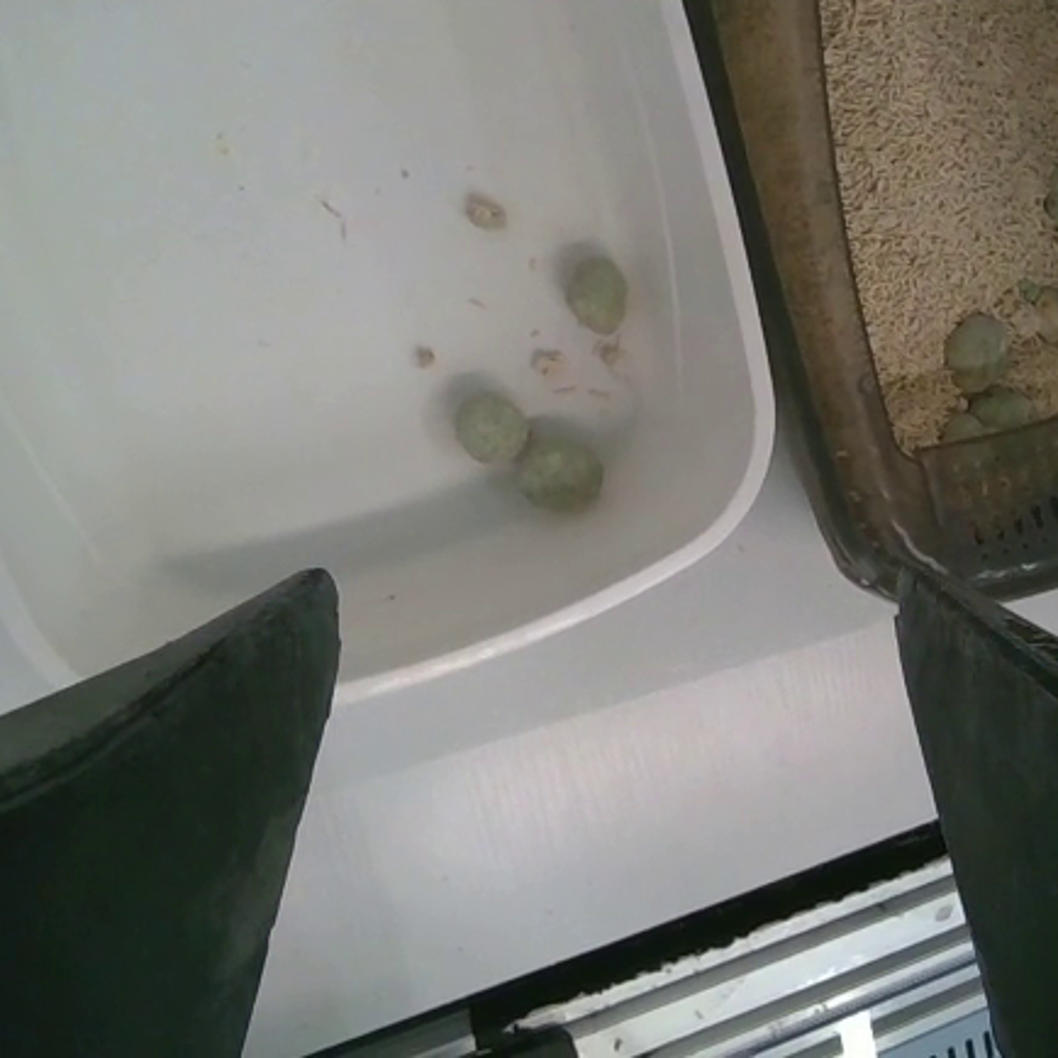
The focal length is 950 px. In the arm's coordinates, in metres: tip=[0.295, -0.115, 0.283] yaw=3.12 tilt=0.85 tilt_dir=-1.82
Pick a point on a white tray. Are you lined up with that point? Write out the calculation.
White tray: pixel (208, 254)
Where the gripper would land if lowered vertically: (470, 487)
Offset right in the picture ≈ -0.102 m
Offset up in the picture ≈ 0.096 m
Picture right, in the arm's axes = (cos(yaw), sin(yaw)) = (cos(3.12), sin(3.12)) = (-1.000, 0.022)
Picture up, in the arm's axes = (-sin(yaw), cos(yaw)) = (-0.022, -1.000)
Move = offset right · picture right + offset up · picture up = -0.102 · (-1.000, 0.022) + 0.096 · (-0.022, -1.000) = (0.100, -0.098) m
Target = tip + move = (0.295, -0.115) + (0.100, -0.098) = (0.395, -0.213) m
Distance to move = √(0.100² + (-0.098)²) = 0.140 m
Lined up (within 0.02 m)? 0.140 ≥ 0.02, so no
